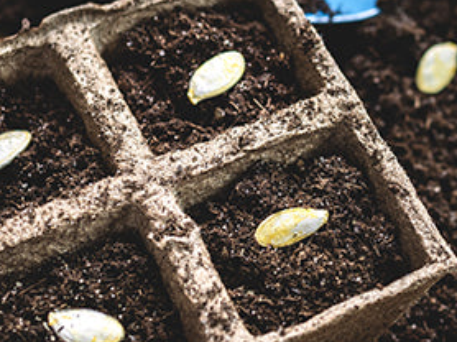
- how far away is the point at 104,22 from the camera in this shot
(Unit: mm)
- 409 millimetres
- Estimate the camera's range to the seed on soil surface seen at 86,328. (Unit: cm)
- 38.1 centimetres
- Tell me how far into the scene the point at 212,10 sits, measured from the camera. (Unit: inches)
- 16.6 inches
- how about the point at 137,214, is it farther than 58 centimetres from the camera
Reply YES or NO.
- NO
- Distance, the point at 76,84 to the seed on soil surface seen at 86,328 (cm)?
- 6.1 centimetres
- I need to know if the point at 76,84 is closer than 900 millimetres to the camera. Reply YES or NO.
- YES
